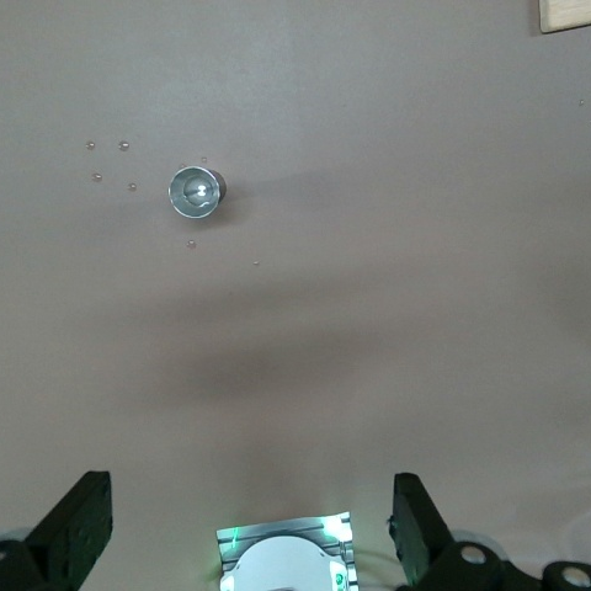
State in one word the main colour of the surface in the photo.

Grey

Determine whether the steel jigger near x=196, y=192 is narrower than 71 millimeters. Return a boolean.

true

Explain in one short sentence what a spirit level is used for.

A spirit level is used to check whether a surface is perfectly horizontal or vertical.

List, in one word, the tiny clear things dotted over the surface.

Droplets

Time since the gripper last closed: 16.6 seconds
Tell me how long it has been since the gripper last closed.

16.6 seconds

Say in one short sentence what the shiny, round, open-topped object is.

It is a small metal cup.

What's the range from the camera to the steel jigger near x=196, y=192, in millimeters? Leave out the unit.

450

